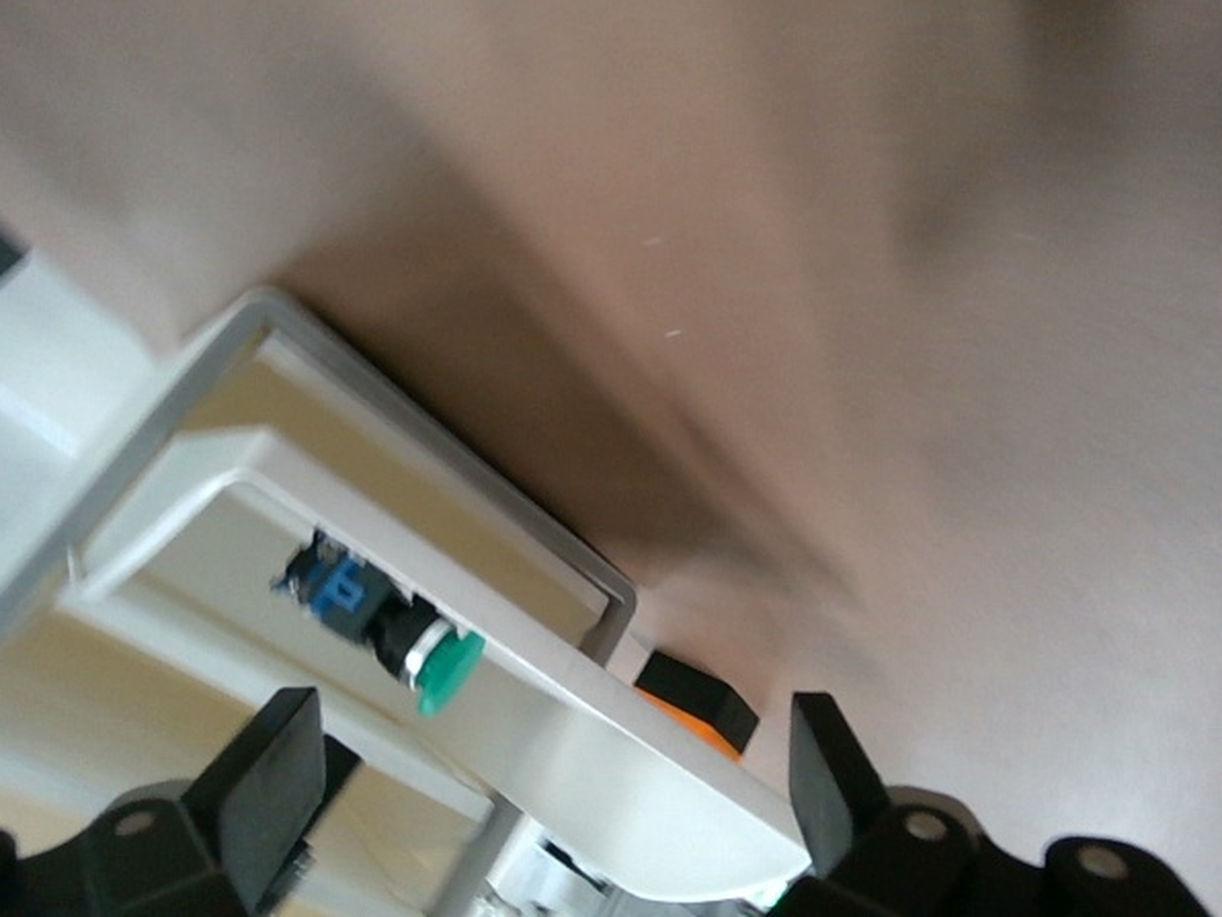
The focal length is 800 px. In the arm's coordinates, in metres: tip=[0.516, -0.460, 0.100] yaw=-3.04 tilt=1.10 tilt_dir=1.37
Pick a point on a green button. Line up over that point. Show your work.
Green button: at (456, 655)
Spot straight below the gripper: (769, 347)
Offset right in the picture ≈ -0.061 m
Offset up in the picture ≈ -0.128 m
Picture right, in the arm's axes = (cos(yaw), sin(yaw)) = (cos(-3.04), sin(-3.04)) = (-0.995, -0.101)
Picture up, in the arm's axes = (-sin(yaw), cos(yaw)) = (0.101, -0.995)
Move = offset right · picture right + offset up · picture up = -0.061 · (-0.995, -0.101) + (-0.128) · (0.101, -0.995) = (0.048, 0.134) m
New position = tip + move = (0.516, -0.460) + (0.048, 0.134) = (0.564, -0.326) m
Length of the move = √(0.048² + 0.134²) = 0.142 m
Lined up already (within 0.02 m)? 0.142 ≥ 0.02, so no
